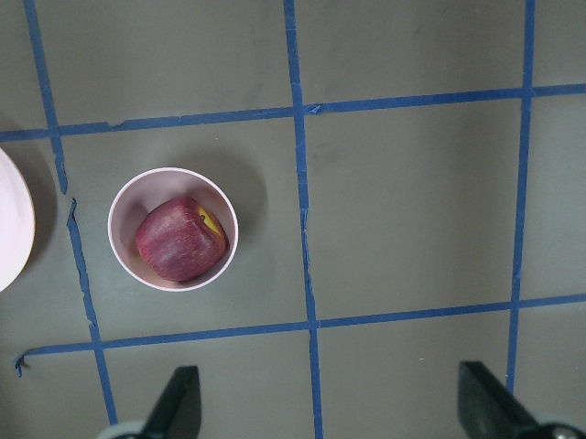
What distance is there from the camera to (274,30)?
40.5 centimetres

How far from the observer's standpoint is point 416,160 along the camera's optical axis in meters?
0.442

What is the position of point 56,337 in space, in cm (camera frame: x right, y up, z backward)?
(-26.4, -13.0, -47.0)

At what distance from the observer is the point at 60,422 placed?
49.6 centimetres

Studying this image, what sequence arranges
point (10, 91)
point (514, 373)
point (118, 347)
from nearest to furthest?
1. point (10, 91)
2. point (118, 347)
3. point (514, 373)

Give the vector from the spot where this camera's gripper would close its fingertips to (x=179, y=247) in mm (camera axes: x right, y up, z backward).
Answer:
(-116, 34, -225)

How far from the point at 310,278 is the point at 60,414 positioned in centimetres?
33.4

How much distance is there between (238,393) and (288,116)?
0.322 metres

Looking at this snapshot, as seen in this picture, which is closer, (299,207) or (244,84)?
(244,84)

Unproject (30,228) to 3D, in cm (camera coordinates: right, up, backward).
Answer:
(-25.8, -0.7, -41.5)

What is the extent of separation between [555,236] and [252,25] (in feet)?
1.291

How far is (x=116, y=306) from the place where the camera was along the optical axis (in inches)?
18.31

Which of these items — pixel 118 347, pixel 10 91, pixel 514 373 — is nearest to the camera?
pixel 10 91

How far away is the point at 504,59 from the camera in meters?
0.422

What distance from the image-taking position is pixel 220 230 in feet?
1.324

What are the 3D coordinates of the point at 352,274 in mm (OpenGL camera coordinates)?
(65, -59, -470)

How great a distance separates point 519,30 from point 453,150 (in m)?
0.130

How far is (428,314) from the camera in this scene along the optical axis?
486 mm

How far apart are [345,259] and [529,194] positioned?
0.210 m

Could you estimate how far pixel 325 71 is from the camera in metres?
0.417

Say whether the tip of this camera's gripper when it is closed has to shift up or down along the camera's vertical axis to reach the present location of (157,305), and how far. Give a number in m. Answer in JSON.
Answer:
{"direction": "down", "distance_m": 0.035}

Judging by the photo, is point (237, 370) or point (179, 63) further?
point (237, 370)

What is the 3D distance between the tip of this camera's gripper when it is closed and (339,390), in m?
0.375

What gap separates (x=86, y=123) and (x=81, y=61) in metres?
0.058

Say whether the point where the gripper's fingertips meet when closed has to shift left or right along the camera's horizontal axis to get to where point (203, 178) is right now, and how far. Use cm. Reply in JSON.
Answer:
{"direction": "left", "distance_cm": 9.4}

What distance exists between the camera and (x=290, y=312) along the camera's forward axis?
1.564ft
